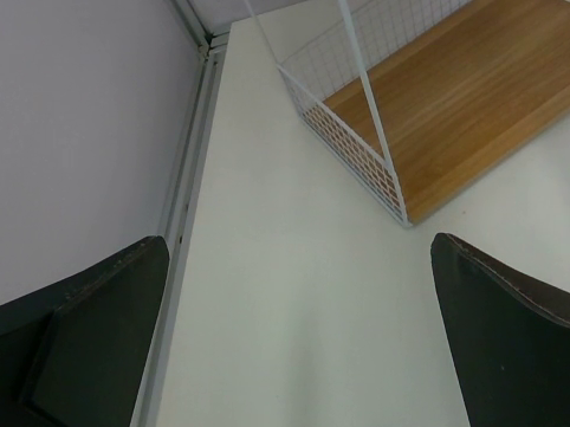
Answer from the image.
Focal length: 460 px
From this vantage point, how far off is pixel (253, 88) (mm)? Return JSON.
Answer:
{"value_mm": 590}
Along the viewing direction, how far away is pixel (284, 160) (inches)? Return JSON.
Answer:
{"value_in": 20}
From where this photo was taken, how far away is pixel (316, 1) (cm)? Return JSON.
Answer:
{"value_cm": 65}
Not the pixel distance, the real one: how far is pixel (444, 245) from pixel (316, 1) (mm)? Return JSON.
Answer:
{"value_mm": 605}
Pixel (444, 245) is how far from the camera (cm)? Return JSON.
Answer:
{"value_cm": 14}
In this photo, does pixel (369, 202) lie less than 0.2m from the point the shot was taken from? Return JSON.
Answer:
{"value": false}
